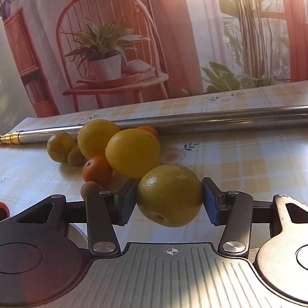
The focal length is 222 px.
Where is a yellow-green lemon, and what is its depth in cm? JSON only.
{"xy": [169, 195], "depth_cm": 12.1}
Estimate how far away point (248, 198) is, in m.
0.092
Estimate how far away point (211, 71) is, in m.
0.663
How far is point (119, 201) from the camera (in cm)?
10.2
